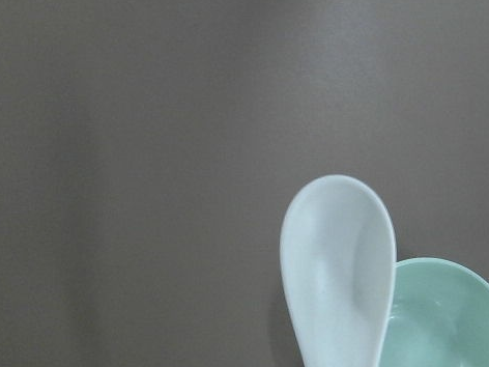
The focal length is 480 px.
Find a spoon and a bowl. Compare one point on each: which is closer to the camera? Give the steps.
Spoon: at (336, 236), depth ≈ 20.4 cm
Bowl: at (451, 366), depth ≈ 35.8 cm
Depths: 20.4 < 35.8
Answer: spoon
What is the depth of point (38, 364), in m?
0.312
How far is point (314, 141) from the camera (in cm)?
38.4
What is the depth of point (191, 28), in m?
0.382
